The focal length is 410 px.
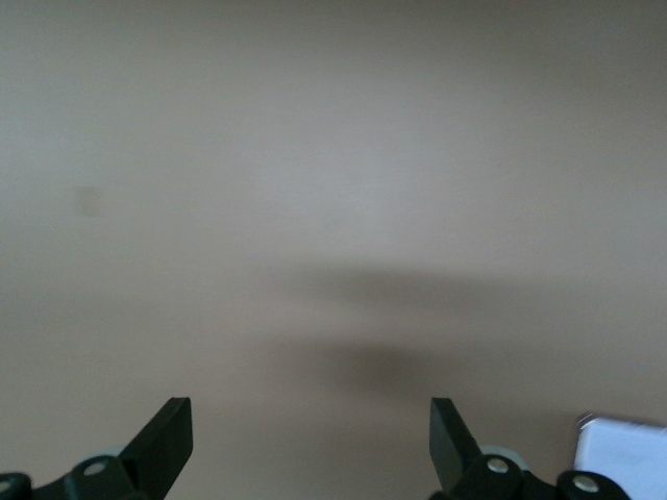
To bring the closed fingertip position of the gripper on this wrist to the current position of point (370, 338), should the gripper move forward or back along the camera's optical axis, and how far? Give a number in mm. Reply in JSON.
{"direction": "forward", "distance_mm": 213}

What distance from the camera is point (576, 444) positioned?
0.364 meters

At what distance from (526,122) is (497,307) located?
16.3 centimetres

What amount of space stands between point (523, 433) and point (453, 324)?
4.76 inches

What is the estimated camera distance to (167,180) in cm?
38.5

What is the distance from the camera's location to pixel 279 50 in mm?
362

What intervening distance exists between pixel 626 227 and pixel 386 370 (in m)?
0.244

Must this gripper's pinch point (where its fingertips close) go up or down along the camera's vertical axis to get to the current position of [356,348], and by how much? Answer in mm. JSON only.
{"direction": "down", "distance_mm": 26}

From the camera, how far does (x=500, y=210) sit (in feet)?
1.160

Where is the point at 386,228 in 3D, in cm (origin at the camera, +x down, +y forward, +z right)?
(-2.3, 36.6, 4.5)

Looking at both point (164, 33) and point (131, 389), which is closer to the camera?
point (164, 33)

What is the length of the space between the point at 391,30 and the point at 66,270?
389 millimetres

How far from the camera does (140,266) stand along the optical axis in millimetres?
397

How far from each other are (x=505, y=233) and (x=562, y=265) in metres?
0.056

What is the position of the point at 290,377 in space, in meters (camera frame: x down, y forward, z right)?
(0.119, 0.389, -0.045)

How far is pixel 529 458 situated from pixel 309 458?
0.681ft

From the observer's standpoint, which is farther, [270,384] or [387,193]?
[270,384]

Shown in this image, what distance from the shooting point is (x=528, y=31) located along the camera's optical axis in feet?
1.105

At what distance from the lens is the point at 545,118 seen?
342 millimetres

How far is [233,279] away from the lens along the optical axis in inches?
15.23

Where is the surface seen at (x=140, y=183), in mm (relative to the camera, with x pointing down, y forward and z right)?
(-68, 389, -190)

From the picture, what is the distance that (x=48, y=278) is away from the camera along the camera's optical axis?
40.9cm

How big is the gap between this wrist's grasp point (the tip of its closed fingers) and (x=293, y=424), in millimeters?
253

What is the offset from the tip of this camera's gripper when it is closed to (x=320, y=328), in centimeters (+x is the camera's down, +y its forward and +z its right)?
(0.8, 21.7, -0.5)

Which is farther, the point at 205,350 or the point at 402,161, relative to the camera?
the point at 205,350
